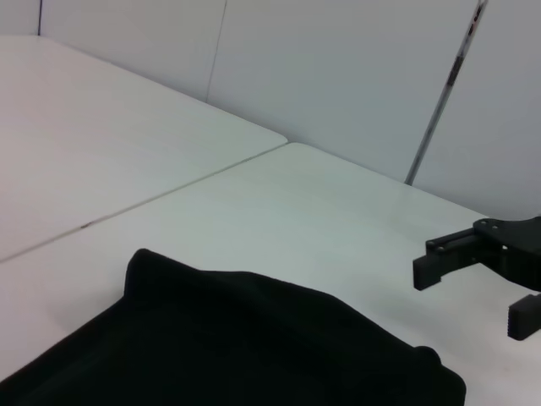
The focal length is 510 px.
> Give me the depth of the surface at (216,198). [inches] Round it. Number only.
23
> how far away is the surface at (462,180) from the camera in this shot
[inches] Round it. Number only.
31
> whether the surface at (425,213) is farther from the viewer than the surface at (150,214)
Yes.
> How far away from the viewer does the surface at (407,365) sit? [inches] Round it. Number only.
15
> How far back from the lens is the surface at (28,79)? [inches] Round it. Number only.
31
> How much distance lies between the surface at (462,180) and the surface at (425,213), point to point? [inches] Round it. Number only.
5
> Would you say the surface at (404,148) sits under 70 inches away from the camera?
Yes.
